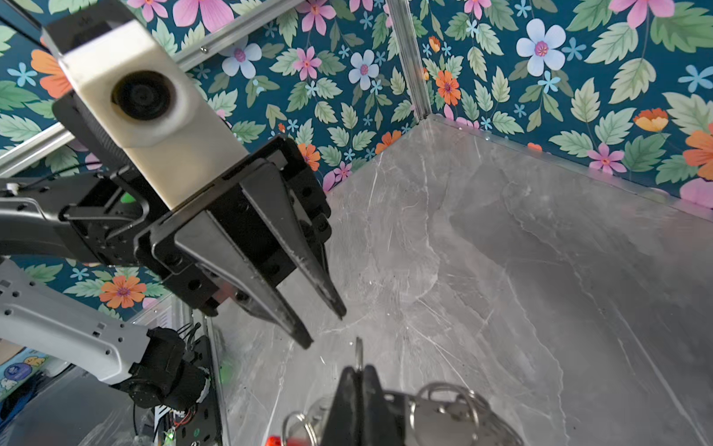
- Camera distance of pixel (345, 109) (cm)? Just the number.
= 78.6
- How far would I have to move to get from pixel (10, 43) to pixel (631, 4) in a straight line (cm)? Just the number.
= 89.9
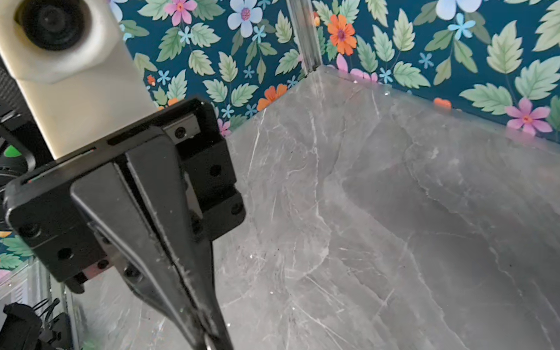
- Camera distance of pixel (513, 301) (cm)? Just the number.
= 40.5
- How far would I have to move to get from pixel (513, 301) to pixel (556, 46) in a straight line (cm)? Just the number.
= 30.7
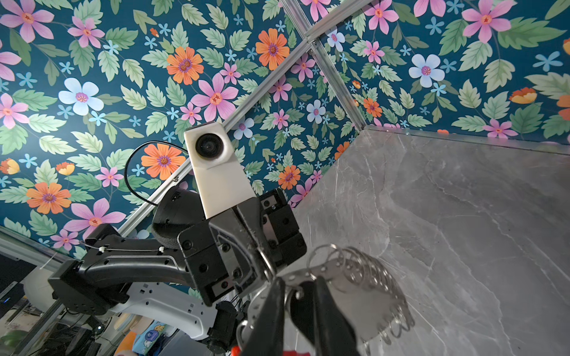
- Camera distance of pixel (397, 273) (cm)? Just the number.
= 42.3
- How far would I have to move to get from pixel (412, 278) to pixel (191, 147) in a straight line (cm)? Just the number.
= 44.8
